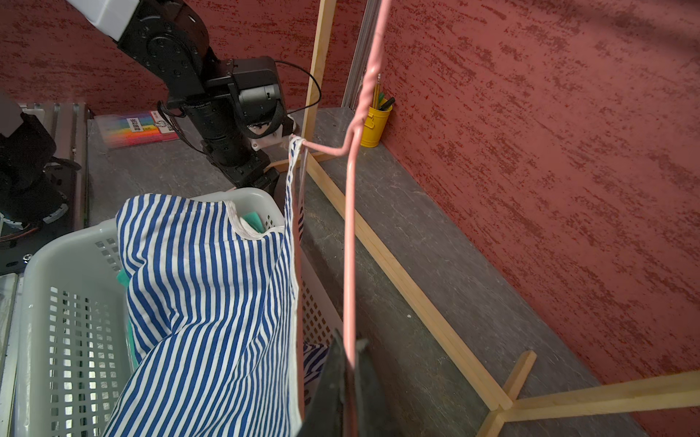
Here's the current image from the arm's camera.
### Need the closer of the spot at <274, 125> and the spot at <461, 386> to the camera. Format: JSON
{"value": "spot at <274, 125>"}

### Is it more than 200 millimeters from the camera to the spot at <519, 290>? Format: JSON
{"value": true}

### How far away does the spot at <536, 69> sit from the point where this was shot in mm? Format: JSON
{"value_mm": 448}

